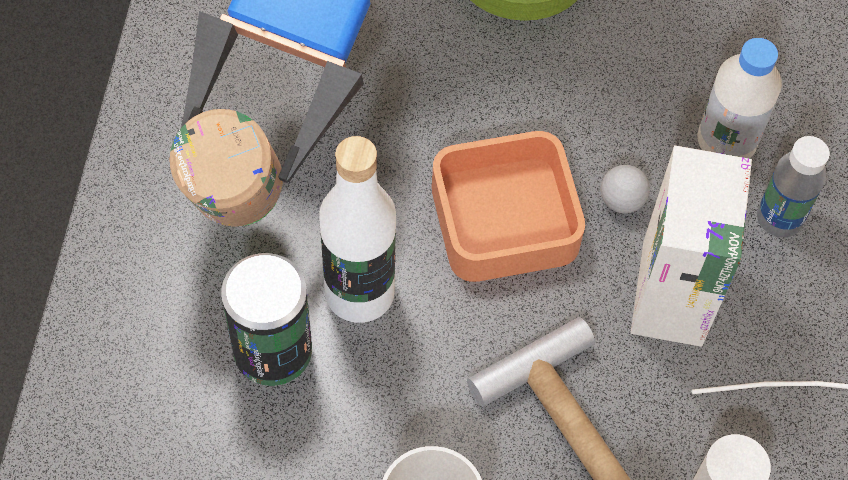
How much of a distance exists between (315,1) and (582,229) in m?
0.298

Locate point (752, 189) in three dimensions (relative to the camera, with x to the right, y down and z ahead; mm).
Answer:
(295, -45, 1411)

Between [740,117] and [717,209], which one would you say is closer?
[717,209]

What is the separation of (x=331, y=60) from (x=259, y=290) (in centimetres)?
19.5

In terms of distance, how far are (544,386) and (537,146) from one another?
0.752 feet

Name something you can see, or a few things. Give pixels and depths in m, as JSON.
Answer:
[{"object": "ball", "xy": [625, 189], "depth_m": 1.362}, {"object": "can", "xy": [268, 318], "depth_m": 1.207}]

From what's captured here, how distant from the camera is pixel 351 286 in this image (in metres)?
1.280

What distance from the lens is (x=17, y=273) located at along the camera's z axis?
233.6 cm

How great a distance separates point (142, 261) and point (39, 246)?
104.9 cm

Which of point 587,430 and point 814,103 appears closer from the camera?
point 587,430

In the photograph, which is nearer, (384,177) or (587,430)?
(587,430)

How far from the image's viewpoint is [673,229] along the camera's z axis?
1.202 metres

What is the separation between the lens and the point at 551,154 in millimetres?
1398

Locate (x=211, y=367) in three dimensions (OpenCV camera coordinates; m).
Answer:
(-0.178, 0.107, 1.319)

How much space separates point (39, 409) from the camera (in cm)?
129.8

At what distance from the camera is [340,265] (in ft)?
4.108

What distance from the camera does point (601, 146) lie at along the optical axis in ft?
4.686

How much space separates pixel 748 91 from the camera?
1330mm
